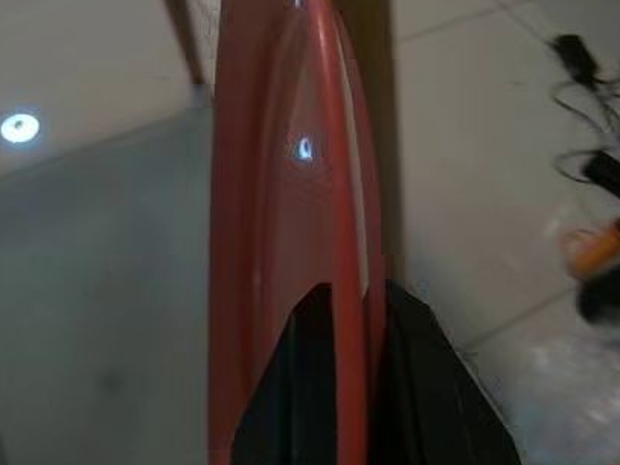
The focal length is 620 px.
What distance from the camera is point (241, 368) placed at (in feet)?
0.727

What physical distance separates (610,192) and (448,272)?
0.307m

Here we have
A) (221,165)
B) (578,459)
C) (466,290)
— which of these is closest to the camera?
(221,165)

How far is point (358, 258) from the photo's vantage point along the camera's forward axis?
7.5 centimetres

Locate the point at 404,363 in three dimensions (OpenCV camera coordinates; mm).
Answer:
(12, 17, 80)

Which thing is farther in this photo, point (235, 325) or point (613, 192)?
point (613, 192)

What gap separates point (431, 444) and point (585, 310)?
858mm

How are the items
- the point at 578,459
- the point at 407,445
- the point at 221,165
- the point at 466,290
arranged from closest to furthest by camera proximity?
1. the point at 407,445
2. the point at 221,165
3. the point at 578,459
4. the point at 466,290

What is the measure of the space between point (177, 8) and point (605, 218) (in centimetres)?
68.9

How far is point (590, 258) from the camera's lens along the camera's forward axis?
0.879 m

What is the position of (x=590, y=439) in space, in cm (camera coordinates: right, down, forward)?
(30.4, 22.6, 68.0)

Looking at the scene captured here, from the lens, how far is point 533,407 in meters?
0.730

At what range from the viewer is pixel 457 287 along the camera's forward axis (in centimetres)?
85.5

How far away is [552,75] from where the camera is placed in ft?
3.605

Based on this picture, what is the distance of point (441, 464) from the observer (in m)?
0.068

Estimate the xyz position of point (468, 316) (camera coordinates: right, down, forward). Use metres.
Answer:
(0.210, 0.112, 0.831)

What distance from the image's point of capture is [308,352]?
0.080 meters

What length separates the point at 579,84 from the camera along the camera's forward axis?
109.1 centimetres

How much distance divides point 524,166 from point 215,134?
841 mm

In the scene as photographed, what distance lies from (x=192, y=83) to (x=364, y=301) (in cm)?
97.4

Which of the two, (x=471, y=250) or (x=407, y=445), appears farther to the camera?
(x=471, y=250)

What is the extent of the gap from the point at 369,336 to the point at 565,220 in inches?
36.37
